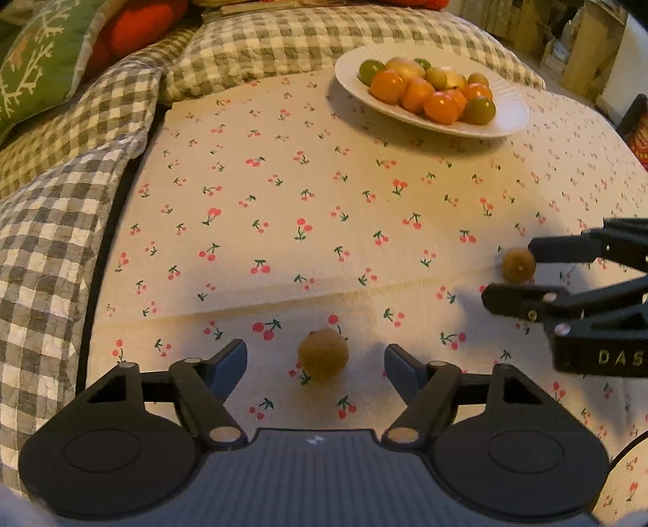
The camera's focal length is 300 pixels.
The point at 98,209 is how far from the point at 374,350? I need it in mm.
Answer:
Roughly 245 mm.
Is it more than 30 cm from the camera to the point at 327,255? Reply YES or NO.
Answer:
NO
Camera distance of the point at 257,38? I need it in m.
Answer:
0.293 m from the camera.
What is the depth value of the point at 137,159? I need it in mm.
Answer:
Its depth is about 274 mm.
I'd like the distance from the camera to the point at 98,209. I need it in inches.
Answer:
I'd say 8.1 in.
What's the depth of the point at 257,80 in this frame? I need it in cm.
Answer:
Around 32.7 cm.
